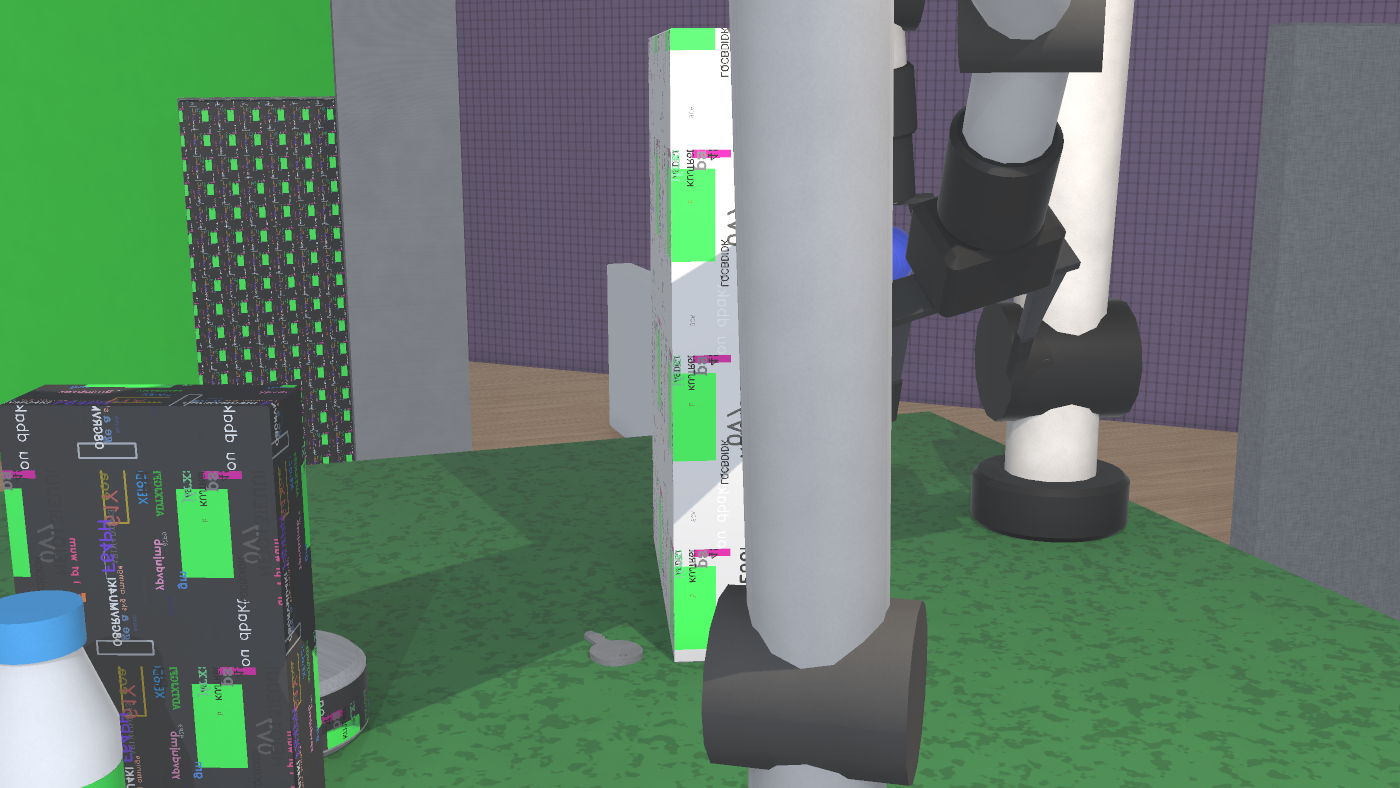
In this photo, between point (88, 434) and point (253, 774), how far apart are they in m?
0.14

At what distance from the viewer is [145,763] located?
551 millimetres

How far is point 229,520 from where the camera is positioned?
1.739 feet

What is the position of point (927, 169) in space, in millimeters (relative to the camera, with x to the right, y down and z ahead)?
(627, -618, 4093)

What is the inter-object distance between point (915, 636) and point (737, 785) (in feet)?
0.79

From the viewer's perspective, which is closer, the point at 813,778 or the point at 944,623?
the point at 813,778

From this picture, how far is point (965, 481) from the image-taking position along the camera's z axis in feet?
3.56

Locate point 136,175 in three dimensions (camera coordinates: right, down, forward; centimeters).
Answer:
(-150.0, -58.1, 395.4)

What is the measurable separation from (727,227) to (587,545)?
304 millimetres

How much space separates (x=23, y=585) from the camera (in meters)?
0.54

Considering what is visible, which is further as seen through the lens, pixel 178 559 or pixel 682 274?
pixel 682 274

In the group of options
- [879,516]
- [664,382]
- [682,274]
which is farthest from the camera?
[664,382]

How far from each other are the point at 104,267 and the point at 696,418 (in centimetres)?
353.3

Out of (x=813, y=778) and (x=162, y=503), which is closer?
(x=813, y=778)

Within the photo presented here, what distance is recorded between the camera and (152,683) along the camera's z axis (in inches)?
21.43

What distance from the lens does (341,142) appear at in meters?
2.79

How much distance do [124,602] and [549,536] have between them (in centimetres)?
43.8

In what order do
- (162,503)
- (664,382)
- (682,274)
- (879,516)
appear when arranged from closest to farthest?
(879,516) → (162,503) → (682,274) → (664,382)

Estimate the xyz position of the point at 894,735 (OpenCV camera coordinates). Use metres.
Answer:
(0.053, 0.092, 0.402)

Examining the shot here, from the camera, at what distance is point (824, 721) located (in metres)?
0.41

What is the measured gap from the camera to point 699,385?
725 millimetres

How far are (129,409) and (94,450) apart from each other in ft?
0.07

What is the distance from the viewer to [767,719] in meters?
0.41
